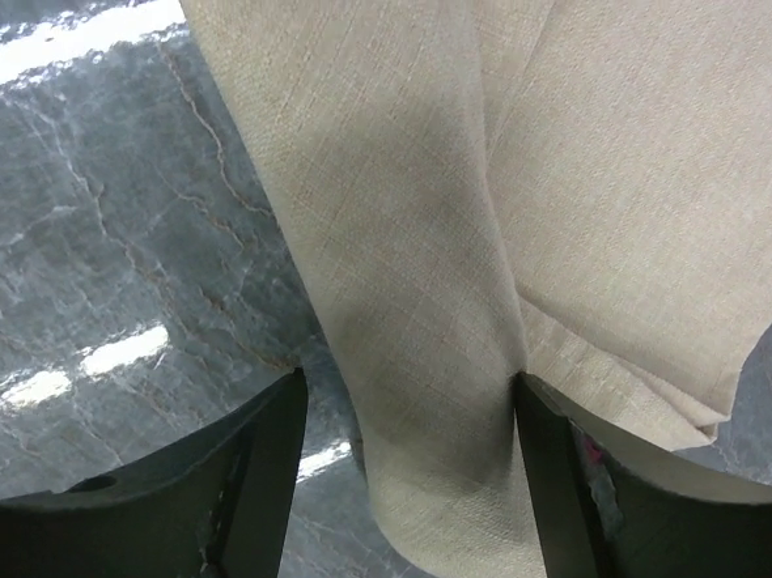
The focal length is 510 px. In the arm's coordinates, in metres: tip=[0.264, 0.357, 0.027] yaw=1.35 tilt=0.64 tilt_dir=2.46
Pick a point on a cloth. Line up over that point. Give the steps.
Cloth: at (580, 192)
Spot straight below the gripper: (409, 386)
Gap right in the picture ≈ 0.060 m
Gap up in the picture ≈ 0.053 m
Picture right, in the arm's axes = (cos(yaw), sin(yaw)) = (cos(1.35), sin(1.35)) = (0.219, 0.976)
Picture up, in the arm's axes = (-sin(yaw), cos(yaw)) = (-0.976, 0.219)
Move = gap right × picture right + gap up × picture up = 0.060 × (0.219, 0.976) + 0.053 × (-0.976, 0.219) = (-0.039, 0.070) m
Target = tip + move = (0.264, 0.357) + (-0.039, 0.070) = (0.225, 0.427) m
Distance to move = √((-0.039)² + 0.070²) = 0.080 m
Lined up to begin with (within 0.02 m)? 0.080 ≥ 0.02, so no
